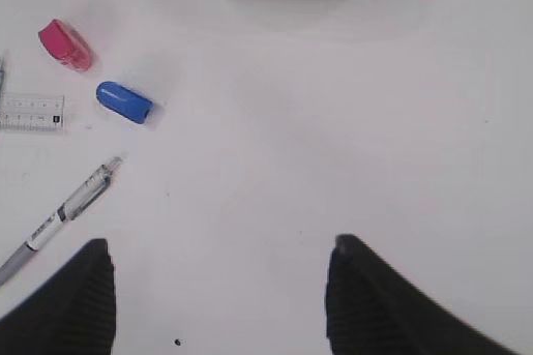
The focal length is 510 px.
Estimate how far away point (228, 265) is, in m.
0.389
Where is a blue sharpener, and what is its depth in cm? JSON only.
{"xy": [120, 99], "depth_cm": 36.6}
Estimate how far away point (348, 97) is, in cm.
38.4
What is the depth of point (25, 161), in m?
0.410
